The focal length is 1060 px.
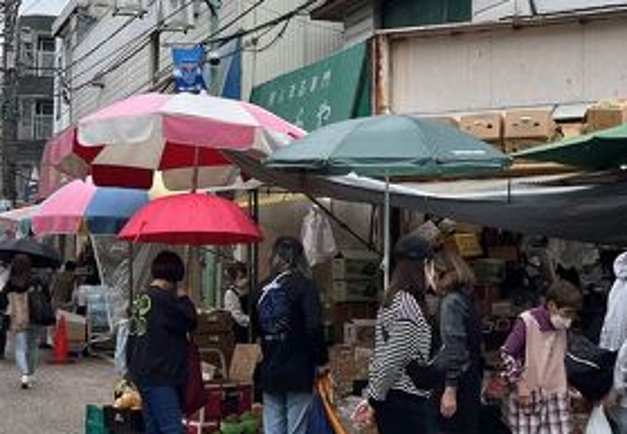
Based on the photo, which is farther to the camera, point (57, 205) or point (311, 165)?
point (57, 205)

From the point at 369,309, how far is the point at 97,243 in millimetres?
8087

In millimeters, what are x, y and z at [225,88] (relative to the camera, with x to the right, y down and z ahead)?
(-1636, -2397, 19722)

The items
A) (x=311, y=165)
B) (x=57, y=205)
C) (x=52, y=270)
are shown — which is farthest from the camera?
(x=52, y=270)

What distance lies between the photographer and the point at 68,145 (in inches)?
386

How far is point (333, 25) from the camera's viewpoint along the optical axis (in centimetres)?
1779

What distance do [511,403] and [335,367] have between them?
2.99 m

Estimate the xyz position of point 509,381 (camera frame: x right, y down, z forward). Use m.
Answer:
(1.34, 1.11, 7.31)

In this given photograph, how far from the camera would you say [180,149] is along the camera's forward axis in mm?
9805

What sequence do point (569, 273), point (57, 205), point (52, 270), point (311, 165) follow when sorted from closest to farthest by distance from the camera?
point (311, 165)
point (569, 273)
point (57, 205)
point (52, 270)

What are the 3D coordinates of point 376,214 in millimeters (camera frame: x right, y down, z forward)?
(728, -32, 12294)

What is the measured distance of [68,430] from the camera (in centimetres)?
1086

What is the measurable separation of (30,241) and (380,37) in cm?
907

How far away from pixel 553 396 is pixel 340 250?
5.56 metres

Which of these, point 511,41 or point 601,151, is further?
point 511,41

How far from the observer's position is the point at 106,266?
19.4 meters

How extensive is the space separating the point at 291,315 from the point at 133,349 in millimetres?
1177

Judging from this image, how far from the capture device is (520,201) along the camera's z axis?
8.73 m

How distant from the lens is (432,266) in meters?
6.76

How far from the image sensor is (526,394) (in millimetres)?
7162

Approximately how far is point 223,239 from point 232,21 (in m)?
11.5

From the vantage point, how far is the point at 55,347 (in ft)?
61.2
